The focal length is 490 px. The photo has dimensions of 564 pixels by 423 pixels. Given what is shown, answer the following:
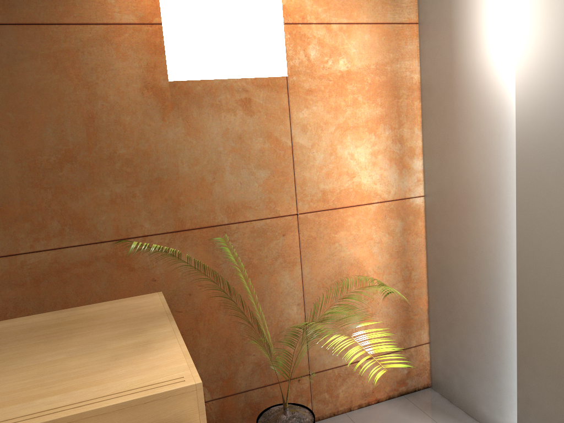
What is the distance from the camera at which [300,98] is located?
253cm

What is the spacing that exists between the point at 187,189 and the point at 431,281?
60.7 inches

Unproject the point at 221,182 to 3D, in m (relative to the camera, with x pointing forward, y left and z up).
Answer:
(2.44, 0.30, 0.14)

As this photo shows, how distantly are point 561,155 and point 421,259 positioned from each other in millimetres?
1190

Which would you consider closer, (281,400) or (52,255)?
(52,255)

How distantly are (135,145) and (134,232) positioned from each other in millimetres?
412

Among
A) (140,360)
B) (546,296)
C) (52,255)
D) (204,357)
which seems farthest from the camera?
(204,357)

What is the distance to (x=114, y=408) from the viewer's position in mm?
1386

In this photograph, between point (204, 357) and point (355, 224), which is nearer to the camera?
point (204, 357)

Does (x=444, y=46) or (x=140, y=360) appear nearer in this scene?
(x=140, y=360)

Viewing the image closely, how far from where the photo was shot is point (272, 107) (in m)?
2.48

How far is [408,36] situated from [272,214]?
1.25 metres

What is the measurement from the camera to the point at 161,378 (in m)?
1.51

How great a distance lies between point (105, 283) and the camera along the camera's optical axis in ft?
7.55

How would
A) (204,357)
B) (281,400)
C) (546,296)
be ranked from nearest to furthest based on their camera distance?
(546,296)
(204,357)
(281,400)

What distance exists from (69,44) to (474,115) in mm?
1909

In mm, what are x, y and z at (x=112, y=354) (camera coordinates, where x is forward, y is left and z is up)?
(1713, 594, -503)

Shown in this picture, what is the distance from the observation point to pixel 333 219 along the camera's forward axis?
106 inches

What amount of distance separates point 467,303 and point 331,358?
81 cm

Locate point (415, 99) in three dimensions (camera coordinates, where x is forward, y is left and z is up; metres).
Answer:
(2.77, -0.75, 0.63)

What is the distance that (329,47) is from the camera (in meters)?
2.55

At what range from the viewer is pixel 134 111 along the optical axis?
2250 mm

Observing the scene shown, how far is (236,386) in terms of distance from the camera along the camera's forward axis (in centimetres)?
260
